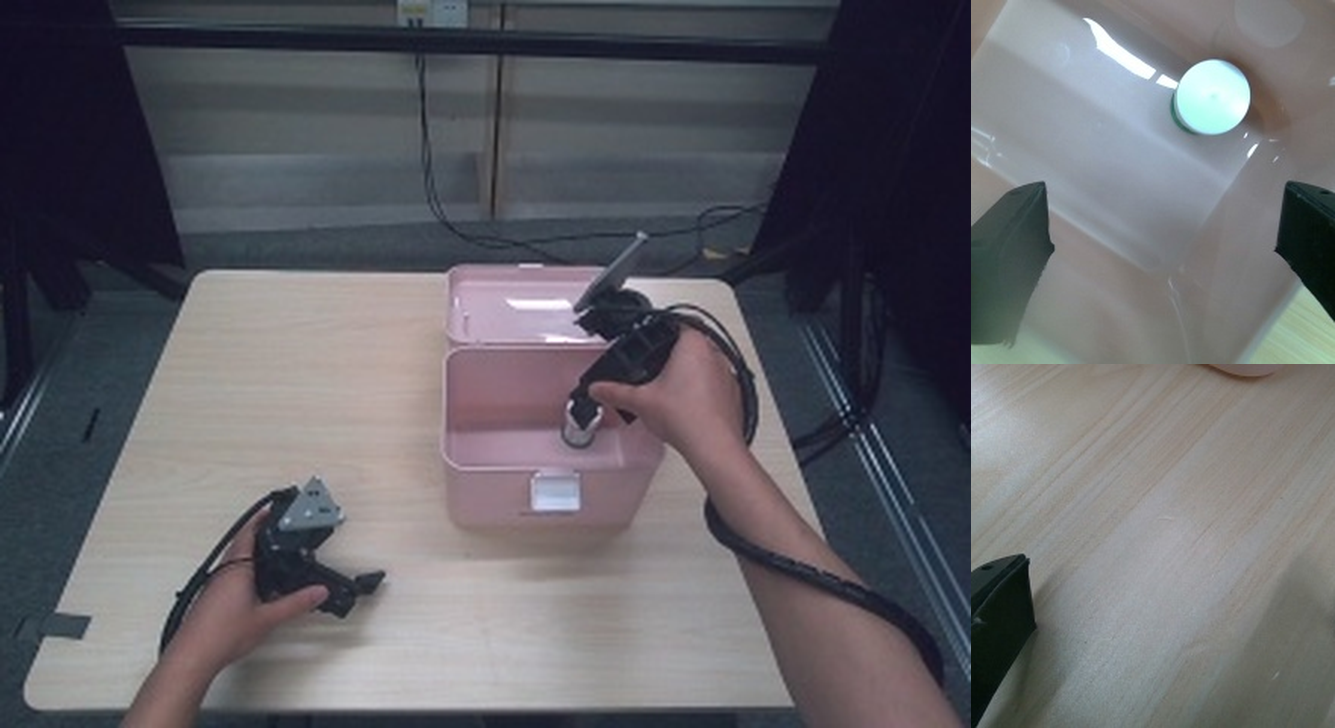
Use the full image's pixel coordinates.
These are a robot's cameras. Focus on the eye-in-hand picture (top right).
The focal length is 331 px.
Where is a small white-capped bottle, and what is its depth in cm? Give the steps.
Location: (1211, 96)
Endpoints: (1173, 97), (1249, 97)
Size in the image = 1249 - 1173 = 76 px
Physical size ≈ 4.1 cm
Distance from the camera = focal length · physical size / size in the image = 331 · 4.1 / 76 = 17.9 cm
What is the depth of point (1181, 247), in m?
0.24
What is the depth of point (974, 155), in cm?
24.0
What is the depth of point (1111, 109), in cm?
23.5
